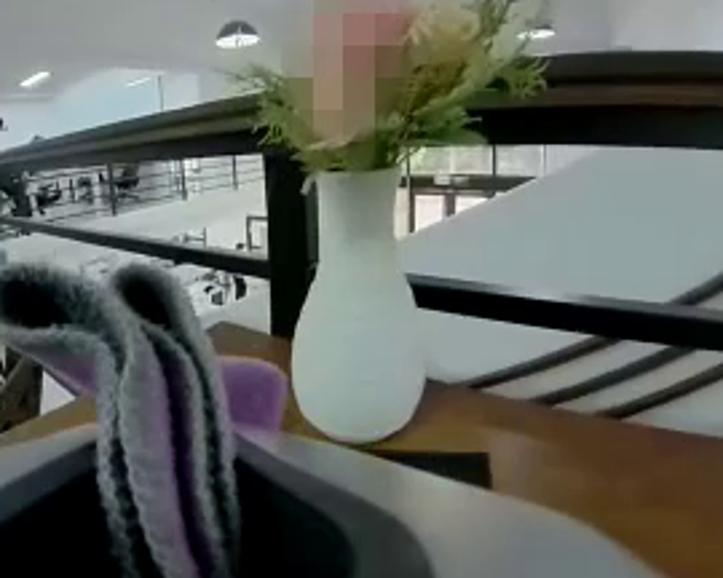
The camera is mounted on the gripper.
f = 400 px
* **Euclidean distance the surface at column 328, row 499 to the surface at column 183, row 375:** 4 centimeters
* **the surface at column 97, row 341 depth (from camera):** 8 centimeters
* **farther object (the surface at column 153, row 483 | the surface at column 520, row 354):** the surface at column 520, row 354
